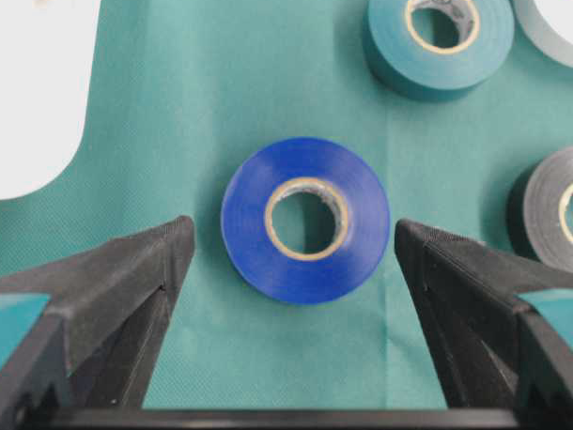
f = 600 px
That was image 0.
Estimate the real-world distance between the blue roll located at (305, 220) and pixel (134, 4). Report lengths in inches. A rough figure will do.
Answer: Just about 5 inches.
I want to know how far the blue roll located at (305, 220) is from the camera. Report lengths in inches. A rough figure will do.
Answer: That's 11 inches.
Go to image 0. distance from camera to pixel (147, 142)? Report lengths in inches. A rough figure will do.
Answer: The depth is 11 inches.
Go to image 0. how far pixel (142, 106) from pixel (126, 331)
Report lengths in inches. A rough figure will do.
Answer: Best guess: 6 inches.
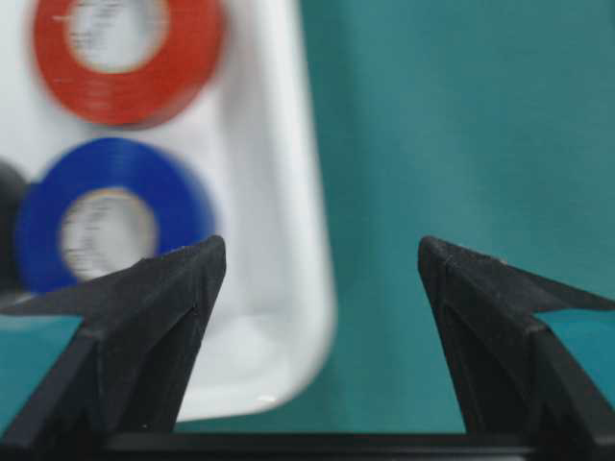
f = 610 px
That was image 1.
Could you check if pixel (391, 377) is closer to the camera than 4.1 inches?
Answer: nope
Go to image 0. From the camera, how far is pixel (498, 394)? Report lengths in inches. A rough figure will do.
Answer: Estimated at 5 inches.
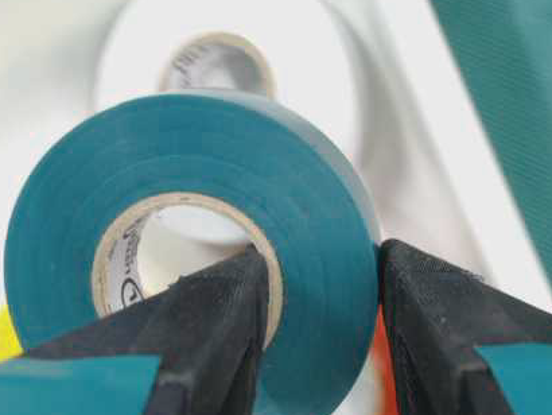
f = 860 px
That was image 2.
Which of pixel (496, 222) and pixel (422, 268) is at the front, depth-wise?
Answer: Pixel (422, 268).
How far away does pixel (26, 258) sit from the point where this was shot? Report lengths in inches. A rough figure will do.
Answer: That's 6 inches.
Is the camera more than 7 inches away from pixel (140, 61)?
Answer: yep
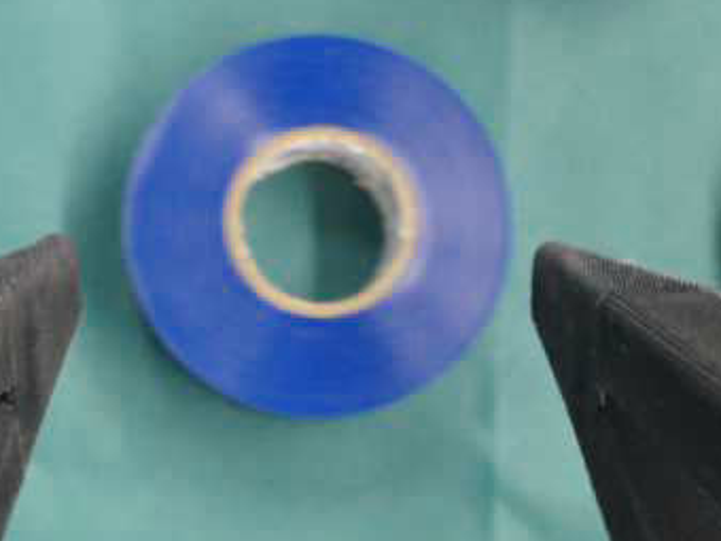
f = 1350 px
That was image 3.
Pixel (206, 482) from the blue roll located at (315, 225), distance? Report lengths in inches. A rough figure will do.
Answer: Close to 2 inches.
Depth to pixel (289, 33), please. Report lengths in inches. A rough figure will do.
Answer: Close to 11 inches.
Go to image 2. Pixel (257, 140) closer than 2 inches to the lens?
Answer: nope
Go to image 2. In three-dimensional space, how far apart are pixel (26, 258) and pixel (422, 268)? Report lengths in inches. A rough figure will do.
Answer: Best guess: 3 inches.
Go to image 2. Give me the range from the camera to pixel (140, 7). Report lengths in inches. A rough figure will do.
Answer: 9 inches, roughly.
